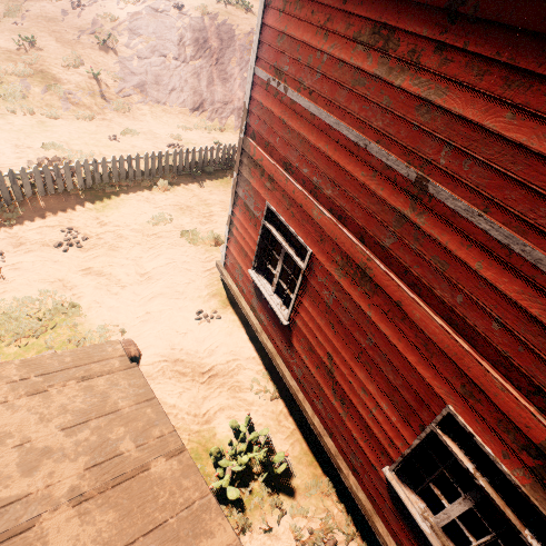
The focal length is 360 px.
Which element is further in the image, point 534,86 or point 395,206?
point 395,206

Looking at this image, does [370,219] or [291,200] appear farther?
[291,200]

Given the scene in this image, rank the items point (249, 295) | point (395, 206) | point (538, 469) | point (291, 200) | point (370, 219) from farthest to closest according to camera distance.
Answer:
point (249, 295) > point (291, 200) > point (370, 219) > point (395, 206) > point (538, 469)

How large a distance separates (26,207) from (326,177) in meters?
8.67

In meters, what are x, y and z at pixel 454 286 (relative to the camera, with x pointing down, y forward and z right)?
(0.13, 3.20, 1.69)

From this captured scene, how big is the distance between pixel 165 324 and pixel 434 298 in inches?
232

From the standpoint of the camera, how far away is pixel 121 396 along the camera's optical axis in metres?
2.45

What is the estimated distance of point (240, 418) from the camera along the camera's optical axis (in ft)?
21.0

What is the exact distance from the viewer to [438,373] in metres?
3.48

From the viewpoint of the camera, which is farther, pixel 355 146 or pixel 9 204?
pixel 9 204

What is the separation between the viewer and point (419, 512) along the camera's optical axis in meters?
3.93

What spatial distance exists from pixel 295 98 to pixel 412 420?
4.34 meters

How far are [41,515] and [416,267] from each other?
3.35 meters

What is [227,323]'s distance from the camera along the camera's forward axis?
7862 millimetres

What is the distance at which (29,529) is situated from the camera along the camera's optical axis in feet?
5.62

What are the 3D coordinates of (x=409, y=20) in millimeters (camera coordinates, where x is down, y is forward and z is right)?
(-2299, 3219, 1257)

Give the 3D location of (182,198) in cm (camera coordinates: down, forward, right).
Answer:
(-233, 1149, -280)

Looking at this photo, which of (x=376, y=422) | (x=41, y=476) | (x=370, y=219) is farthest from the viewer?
(x=376, y=422)

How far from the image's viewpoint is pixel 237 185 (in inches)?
271

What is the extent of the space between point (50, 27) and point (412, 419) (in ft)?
71.1

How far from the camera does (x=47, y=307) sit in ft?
24.6

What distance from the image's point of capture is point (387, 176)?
12.1ft

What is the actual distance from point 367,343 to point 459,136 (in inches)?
98.2
